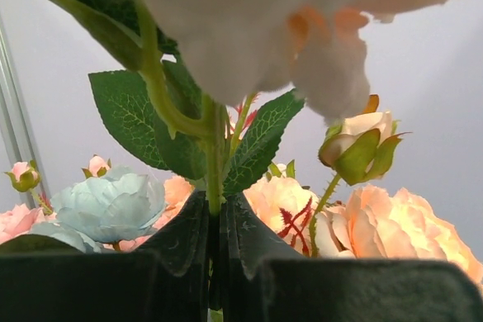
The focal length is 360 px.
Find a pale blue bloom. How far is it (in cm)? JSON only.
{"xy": [111, 206], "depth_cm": 17.4}
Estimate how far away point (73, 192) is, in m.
0.185
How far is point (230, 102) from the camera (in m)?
0.074
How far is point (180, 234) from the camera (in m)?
0.090
